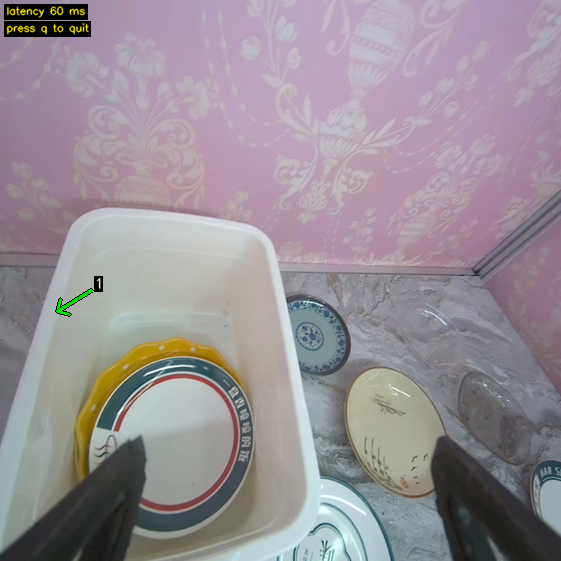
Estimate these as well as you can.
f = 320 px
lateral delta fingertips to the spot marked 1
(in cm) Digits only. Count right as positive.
-21
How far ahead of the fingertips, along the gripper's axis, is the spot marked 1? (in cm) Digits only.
18
